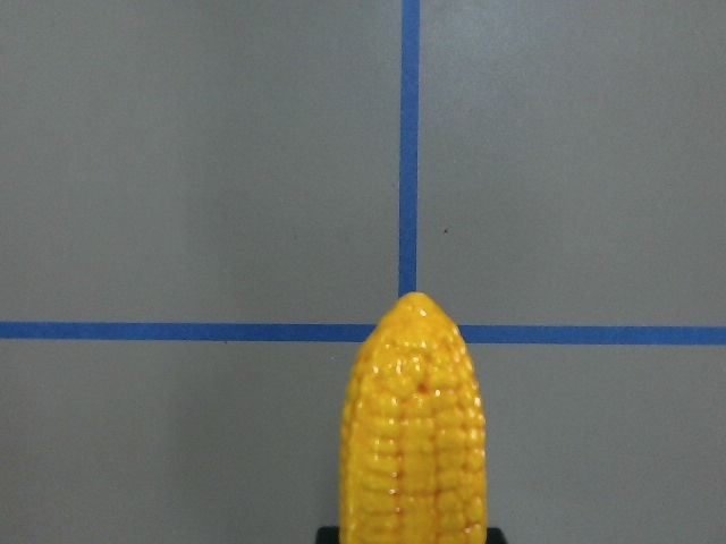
Need depth of the point at (x=657, y=320) from the camera.
[A] 52 centimeters
[B] 16 centimeters
[C] 94 centimeters
[D] 29 centimeters
D
Can you tell how far the point at (x=311, y=346) is from the camera?
[A] 65 centimeters
[B] 30 centimeters
[C] 14 centimeters
[D] 142 centimeters
B
Is the point at (x=11, y=340) in excess of 10 centimeters from the lens?
[A] Yes
[B] No
A
Need depth of the point at (x=7, y=523) from the camera.
[A] 12 centimeters
[B] 31 centimeters
[C] 19 centimeters
[D] 49 centimeters
B
distance from camera to the point at (x=312, y=219)?
[A] 30 centimeters
[B] 106 centimeters
[C] 56 centimeters
A
